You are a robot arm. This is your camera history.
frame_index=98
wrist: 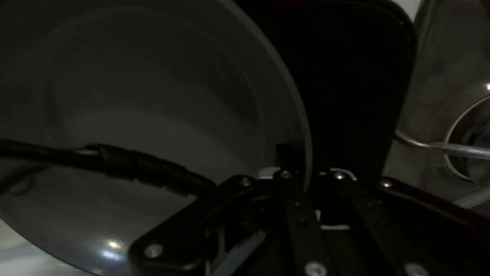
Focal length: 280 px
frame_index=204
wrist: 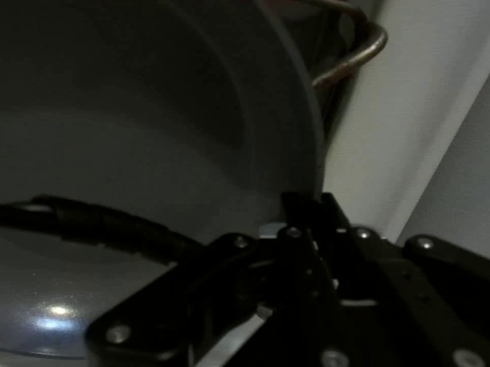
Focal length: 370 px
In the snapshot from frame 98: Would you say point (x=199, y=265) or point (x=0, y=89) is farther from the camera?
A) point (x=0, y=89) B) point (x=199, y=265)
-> A
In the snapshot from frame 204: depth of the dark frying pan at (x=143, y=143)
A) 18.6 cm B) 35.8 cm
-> A
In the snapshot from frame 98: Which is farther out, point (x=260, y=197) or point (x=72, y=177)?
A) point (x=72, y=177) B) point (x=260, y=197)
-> A
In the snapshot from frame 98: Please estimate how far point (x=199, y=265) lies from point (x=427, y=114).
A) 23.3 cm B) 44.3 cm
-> A
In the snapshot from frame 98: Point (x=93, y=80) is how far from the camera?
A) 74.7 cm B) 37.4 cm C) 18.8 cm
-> C
